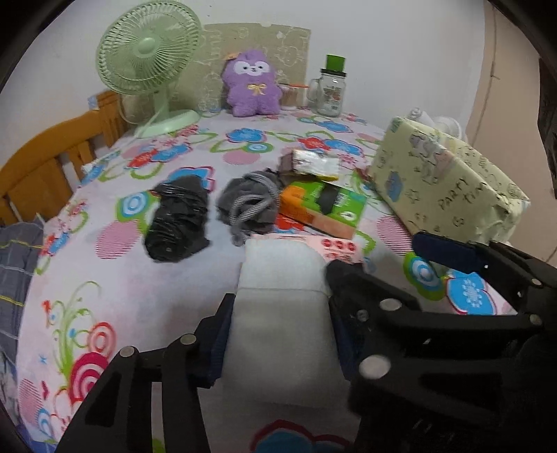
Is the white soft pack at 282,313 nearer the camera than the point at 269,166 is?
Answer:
yes
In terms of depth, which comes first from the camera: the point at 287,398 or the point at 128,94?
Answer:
the point at 287,398
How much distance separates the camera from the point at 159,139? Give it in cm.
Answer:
It's 35.0 centimeters away.
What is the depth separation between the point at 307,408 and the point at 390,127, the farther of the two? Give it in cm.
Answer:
I'd say 9.4 centimeters.
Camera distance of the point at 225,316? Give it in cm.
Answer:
About 9.4 centimeters.
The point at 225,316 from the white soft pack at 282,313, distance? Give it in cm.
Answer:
That's roughly 2.7 centimeters.
